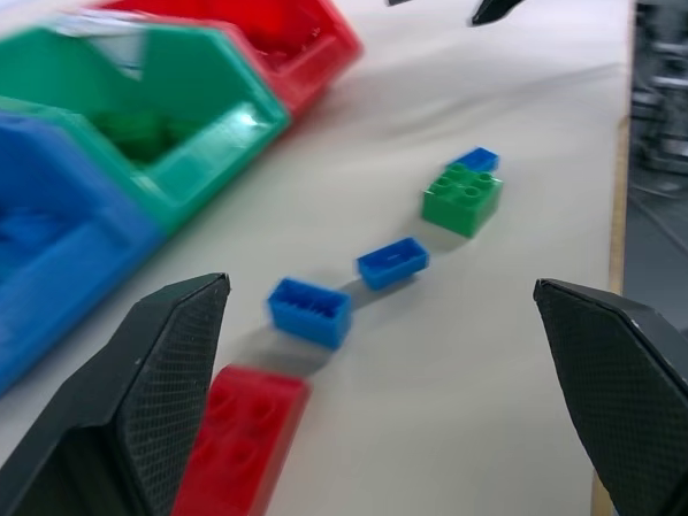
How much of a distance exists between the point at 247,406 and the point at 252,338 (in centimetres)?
4.6

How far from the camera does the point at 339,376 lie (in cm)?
18.4

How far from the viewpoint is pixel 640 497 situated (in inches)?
2.59

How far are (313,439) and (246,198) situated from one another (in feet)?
0.540

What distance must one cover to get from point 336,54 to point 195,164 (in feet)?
0.552

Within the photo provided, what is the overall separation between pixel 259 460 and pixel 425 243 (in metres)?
0.138

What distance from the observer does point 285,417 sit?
15.7 centimetres

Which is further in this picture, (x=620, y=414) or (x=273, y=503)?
(x=273, y=503)

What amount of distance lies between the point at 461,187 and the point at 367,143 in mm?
96

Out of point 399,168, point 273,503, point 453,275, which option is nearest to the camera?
point 273,503

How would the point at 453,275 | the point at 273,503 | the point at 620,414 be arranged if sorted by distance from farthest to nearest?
the point at 453,275
the point at 273,503
the point at 620,414

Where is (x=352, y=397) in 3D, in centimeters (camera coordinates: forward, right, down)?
(17.6, 0.3, 5.4)

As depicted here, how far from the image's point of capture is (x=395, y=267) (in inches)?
8.43

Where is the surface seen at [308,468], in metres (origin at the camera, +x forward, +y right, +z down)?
(0.156, -0.012, 0.073)

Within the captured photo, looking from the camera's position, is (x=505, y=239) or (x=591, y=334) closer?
(x=591, y=334)

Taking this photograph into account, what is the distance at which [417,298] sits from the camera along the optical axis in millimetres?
212

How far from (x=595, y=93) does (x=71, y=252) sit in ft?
1.203

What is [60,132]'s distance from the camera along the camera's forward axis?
0.658 feet

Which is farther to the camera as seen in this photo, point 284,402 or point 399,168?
point 399,168

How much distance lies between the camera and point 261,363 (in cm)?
19.2

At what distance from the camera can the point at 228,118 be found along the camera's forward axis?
0.273 m

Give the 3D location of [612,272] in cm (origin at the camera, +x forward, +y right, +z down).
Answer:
(21.2, 12.8, 0.7)

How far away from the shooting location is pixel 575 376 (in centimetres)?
8.5
